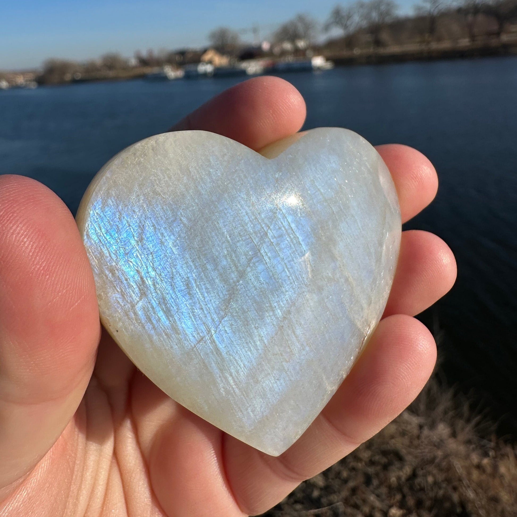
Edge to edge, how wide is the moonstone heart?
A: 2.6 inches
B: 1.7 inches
A
